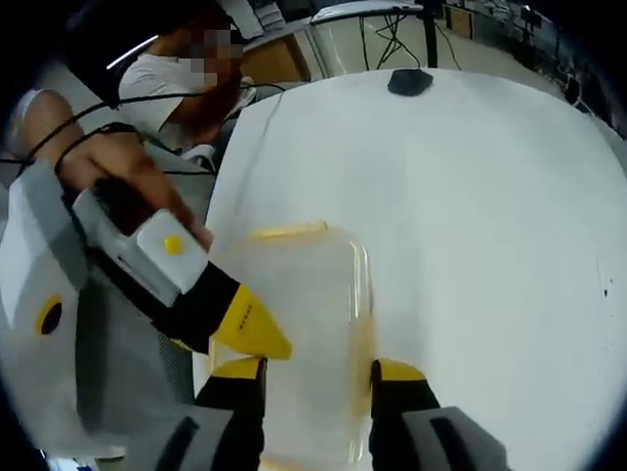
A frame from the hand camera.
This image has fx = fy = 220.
**Question:** Report the depth value at the container at pixel 298,347. Use mm. Digits only.
**Answer:** 184

**Question:** So how far away from us is the surface at 140,193 in this picture? Use mm. Digits only.
**Answer:** 75

**Question:** what depth is the surface at 347,77 at
Use mm. Digits only.
**Answer:** 357

**Question:** What's the range from the camera to the surface at 437,87? Use mm. Digits only.
**Answer:** 279

**Question:** So how far away from us is the surface at 291,400 in this picture? Use mm. Digits only.
**Answer:** 162

**Question:** Could you check which is nearer to the camera, the surface at 392,156 or the surface at 338,432?
**Answer:** surface at 338,432

